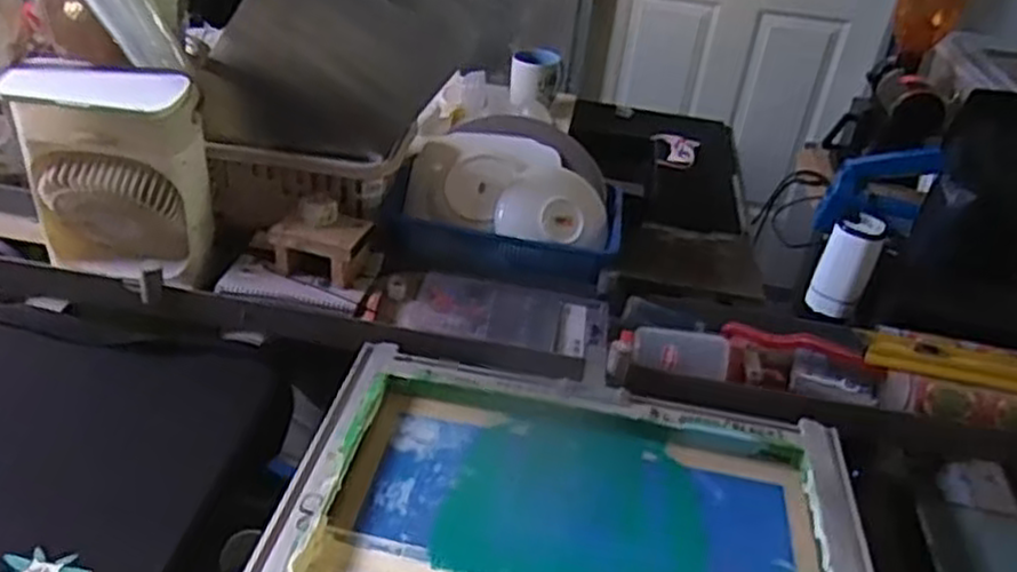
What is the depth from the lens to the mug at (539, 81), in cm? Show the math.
Opposite edges: (546, 48), (546, 107)
Actual size parallel to the image plane ≈ 11.7 cm
Size in the image = 107 - 48 = 59 px
Focal length ≈ 830 px
Distance from the camera = focal length × actual size / size in the image = 830 × 11.7 / 59 = 164.6 cm
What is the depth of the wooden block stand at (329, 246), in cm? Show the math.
Opposite edges: (266, 240), (369, 240)
Actual size parallel to the image plane ≈ 13.2 cm
Size in the image = 369 - 266 = 103 px
Distance from the camera = focal length × actual size / size in the image = 830 × 13.2 / 103 = 106.4 cm
